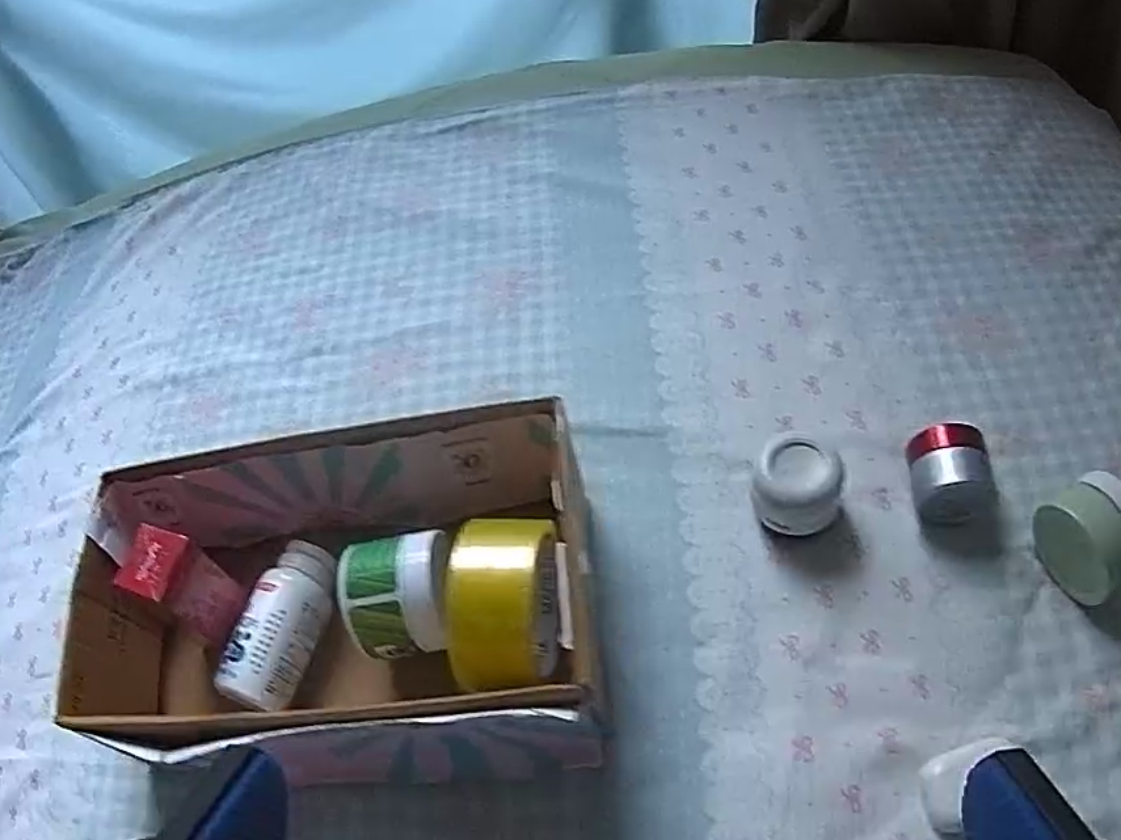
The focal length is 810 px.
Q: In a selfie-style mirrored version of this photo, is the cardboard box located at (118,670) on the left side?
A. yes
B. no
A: B.
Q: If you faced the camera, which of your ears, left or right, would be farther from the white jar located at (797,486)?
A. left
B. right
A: B.
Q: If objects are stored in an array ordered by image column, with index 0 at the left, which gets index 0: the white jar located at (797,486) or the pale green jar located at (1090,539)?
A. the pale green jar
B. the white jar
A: B.
